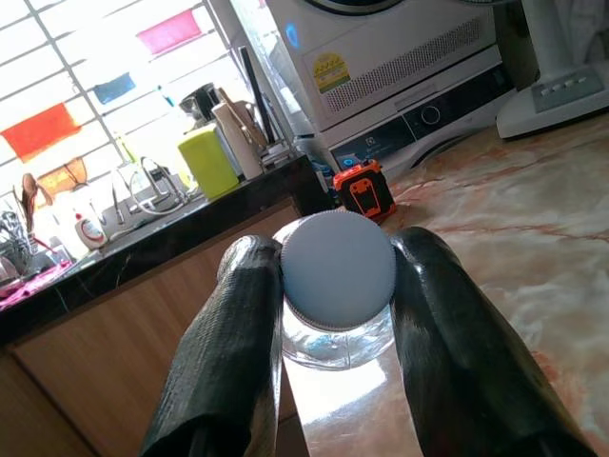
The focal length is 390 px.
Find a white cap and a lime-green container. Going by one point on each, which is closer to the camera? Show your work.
White cap: pixel (337, 254), depth ≈ 9.0 cm
Lime-green container: pixel (202, 151), depth ≈ 112.9 cm
Compare the depths: 9.0 < 112.9
Closer: white cap
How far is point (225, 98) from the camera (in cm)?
111.6
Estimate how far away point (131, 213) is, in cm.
148.4
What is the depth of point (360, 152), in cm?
101.0
